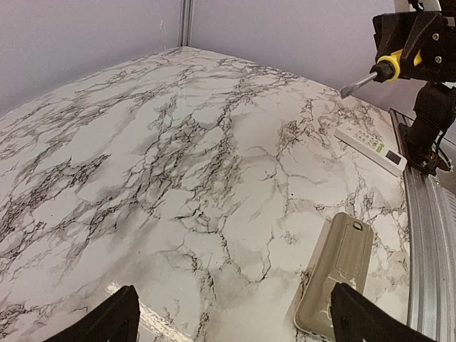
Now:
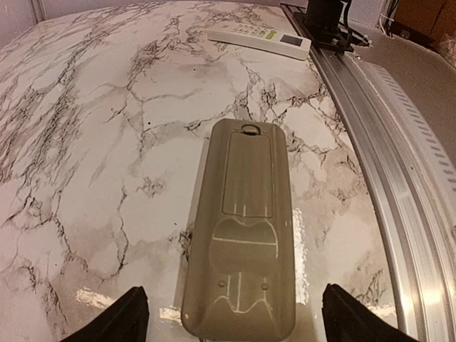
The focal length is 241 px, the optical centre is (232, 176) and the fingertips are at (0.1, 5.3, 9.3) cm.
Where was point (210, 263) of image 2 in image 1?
[323, 289]
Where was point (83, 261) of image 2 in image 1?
[238, 266]
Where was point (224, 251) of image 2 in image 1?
[332, 285]
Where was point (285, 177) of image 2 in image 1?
[367, 260]
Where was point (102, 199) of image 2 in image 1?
[257, 233]
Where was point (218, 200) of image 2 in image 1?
[333, 260]
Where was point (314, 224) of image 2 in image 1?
[373, 292]
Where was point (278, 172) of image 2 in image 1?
[365, 256]
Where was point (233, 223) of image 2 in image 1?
[338, 274]
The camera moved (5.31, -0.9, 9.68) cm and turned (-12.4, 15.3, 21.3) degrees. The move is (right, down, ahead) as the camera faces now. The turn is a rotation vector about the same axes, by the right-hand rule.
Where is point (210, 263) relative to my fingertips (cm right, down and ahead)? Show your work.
Same point in image 1: (323, 289)
Lens distortion: too large to triangulate
Estimated depth ≈ 9.6 cm
Right of the camera ≈ -0.9 cm
Down from the camera ≈ 3.6 cm
From the fingertips = (right, down, depth) − fingertips = (-0.9, 3.6, 9.6) − (0.1, 5.3, 9.3) = (-1.0, -1.7, 0.3) cm
Between the fingers? maybe
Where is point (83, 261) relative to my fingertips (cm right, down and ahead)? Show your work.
Same point in image 1: (238, 266)
Lens distortion: too large to triangulate
Estimated depth ≈ 10.8 cm
Right of the camera ≈ -8.1 cm
Down from the camera ≈ 4.6 cm
From the fingertips = (right, down, depth) − fingertips = (-8.1, 4.6, 10.8) − (0.1, 5.3, 9.3) = (-8.2, -0.7, 1.5) cm
Between the fingers? no
